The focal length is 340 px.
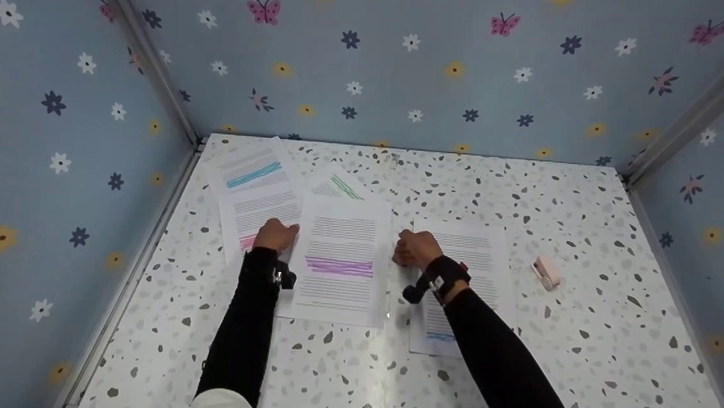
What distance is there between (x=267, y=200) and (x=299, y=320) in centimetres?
30.2

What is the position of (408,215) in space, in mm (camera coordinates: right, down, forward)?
(109, 29, 797)

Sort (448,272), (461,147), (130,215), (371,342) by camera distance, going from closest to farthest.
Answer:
(448,272), (371,342), (130,215), (461,147)

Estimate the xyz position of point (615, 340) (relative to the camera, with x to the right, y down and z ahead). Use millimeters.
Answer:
(490, 264, 645)

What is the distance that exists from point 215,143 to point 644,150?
111.2 cm

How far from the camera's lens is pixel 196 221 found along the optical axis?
2.559ft

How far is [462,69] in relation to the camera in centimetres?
72.7

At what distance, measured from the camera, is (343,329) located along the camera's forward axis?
2.118ft

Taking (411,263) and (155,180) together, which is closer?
(411,263)

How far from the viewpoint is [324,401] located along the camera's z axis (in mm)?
576

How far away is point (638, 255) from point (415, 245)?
1.781ft

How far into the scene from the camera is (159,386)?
58.4 centimetres

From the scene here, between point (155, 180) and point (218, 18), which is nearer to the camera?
point (218, 18)

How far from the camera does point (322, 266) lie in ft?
2.361

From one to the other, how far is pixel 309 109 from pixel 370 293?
1.550 feet

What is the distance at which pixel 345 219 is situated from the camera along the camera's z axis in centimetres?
78.3

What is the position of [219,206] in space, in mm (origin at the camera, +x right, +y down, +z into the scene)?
(-332, 7, 799)

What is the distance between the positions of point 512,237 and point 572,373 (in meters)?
0.285

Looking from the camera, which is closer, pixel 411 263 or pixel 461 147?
pixel 411 263

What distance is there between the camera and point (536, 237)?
0.771 metres

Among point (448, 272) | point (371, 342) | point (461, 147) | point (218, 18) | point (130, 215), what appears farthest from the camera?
point (461, 147)

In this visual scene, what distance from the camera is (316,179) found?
2.805 ft

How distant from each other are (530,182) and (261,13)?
73.3 centimetres
